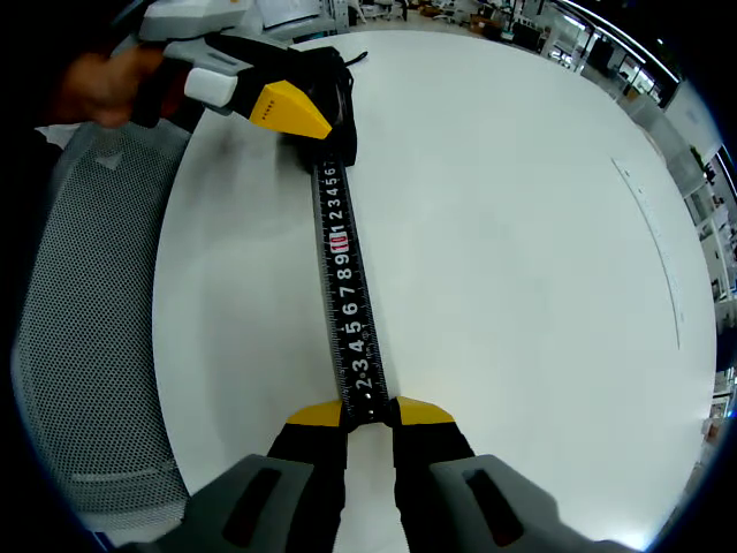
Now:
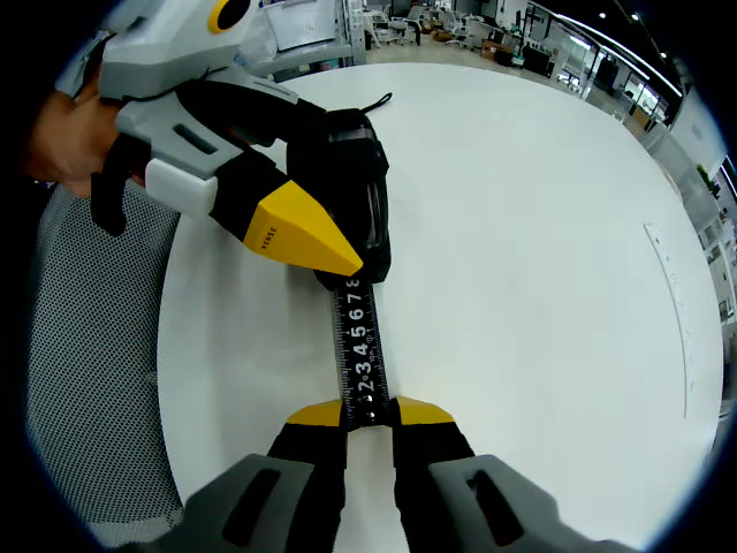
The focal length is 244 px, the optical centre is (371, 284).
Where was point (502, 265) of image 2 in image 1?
[455, 157]
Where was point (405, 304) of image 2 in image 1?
[371, 179]
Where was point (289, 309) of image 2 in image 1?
[276, 192]
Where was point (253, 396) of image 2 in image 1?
[239, 264]
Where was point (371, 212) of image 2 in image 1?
[339, 103]
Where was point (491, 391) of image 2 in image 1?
[452, 245]
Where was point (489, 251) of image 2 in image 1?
[444, 147]
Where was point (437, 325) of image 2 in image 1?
[397, 192]
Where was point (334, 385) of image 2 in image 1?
[310, 240]
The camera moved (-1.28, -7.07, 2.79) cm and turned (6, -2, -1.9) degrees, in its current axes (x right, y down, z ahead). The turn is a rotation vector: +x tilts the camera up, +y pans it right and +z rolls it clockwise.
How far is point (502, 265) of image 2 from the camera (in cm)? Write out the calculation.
Match in image 1: (455, 157)
Lens distortion: too large to triangulate
Depth by eye ~ 15.2 cm
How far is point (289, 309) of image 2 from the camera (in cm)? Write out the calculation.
Match in image 1: (276, 192)
Lens distortion: too large to triangulate
Depth by eye ~ 14.9 cm
